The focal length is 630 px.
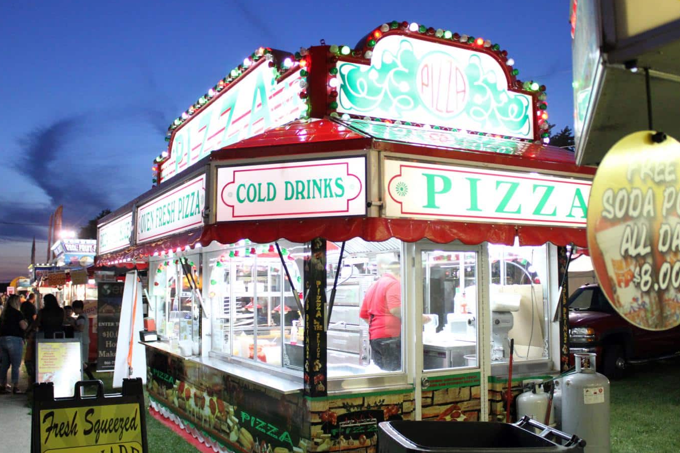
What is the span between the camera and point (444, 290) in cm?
706

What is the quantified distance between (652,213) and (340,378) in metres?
4.30

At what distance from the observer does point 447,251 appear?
6.99 metres

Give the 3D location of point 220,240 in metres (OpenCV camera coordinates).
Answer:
(-1.12, 0.13, 5.91)

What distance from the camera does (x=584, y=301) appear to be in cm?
1375

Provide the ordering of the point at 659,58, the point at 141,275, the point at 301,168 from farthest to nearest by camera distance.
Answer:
the point at 141,275
the point at 301,168
the point at 659,58

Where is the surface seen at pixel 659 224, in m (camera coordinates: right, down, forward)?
(1.10, -0.01, 2.17)

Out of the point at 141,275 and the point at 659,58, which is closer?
the point at 659,58

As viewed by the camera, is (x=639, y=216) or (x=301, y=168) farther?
(x=301, y=168)

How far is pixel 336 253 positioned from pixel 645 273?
6.03m

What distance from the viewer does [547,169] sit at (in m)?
6.71

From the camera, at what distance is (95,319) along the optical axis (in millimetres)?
16237

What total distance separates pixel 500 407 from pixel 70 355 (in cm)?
658

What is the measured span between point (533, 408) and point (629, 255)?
4937 mm

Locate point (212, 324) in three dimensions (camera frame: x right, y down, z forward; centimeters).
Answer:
(-177, 136, 882)

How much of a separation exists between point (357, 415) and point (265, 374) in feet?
4.52

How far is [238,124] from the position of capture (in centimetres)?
911

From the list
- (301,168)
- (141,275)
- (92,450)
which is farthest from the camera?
(141,275)

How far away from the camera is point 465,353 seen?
702 centimetres

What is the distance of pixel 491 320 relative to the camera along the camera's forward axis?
24.5 feet

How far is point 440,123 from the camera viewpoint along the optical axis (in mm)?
7549

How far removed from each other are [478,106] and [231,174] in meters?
3.46

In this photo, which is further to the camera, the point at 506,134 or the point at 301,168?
the point at 506,134
